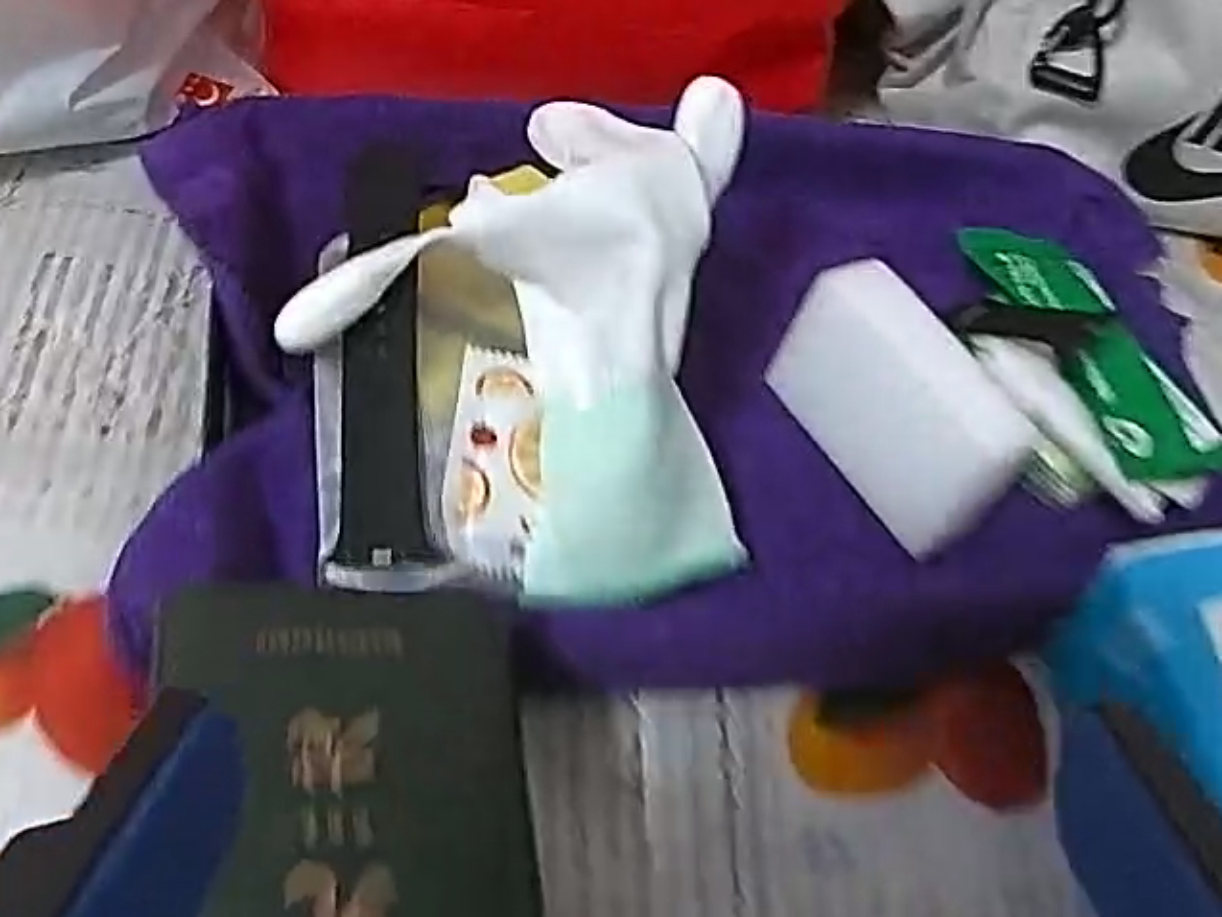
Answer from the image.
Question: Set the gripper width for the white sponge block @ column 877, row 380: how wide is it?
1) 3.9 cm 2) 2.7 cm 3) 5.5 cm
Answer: 3

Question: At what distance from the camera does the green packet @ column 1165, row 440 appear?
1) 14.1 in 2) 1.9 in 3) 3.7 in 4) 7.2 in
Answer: 1

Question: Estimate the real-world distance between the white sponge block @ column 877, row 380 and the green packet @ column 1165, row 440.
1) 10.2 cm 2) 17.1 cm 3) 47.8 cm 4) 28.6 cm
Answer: 1

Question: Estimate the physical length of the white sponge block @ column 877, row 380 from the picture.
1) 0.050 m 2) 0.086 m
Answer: 2

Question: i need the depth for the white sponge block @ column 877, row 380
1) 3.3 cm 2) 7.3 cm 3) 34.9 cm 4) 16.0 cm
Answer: 3

